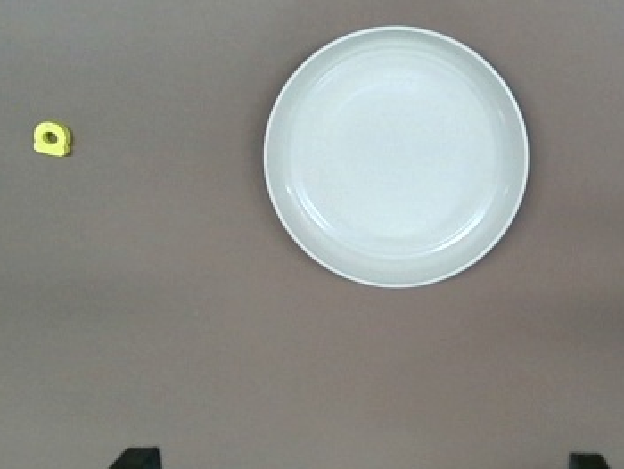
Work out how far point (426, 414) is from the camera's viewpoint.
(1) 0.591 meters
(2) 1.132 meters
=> (1) 0.591 meters
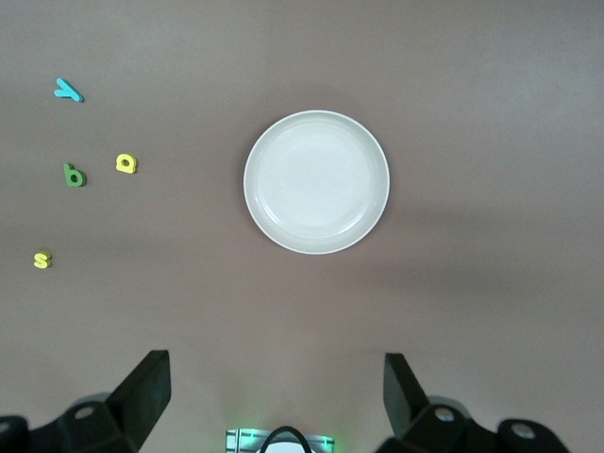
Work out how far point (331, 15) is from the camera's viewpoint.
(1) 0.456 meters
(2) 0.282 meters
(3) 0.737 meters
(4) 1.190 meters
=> (1) 0.456 meters
